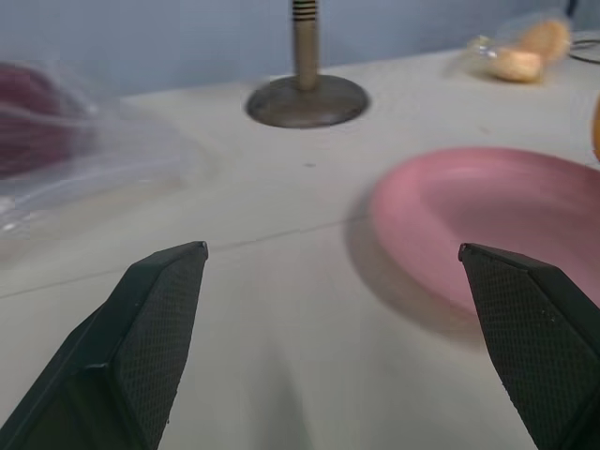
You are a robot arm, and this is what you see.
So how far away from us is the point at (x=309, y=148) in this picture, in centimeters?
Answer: That's 38.7 cm.
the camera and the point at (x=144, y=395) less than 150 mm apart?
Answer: Yes
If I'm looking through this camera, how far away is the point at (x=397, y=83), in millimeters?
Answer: Roughly 526 mm.
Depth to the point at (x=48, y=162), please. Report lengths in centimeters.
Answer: Depth: 30.4 cm.
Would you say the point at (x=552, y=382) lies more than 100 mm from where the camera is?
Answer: No
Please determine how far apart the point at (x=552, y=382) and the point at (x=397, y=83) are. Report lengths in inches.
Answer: Around 20.6 in.
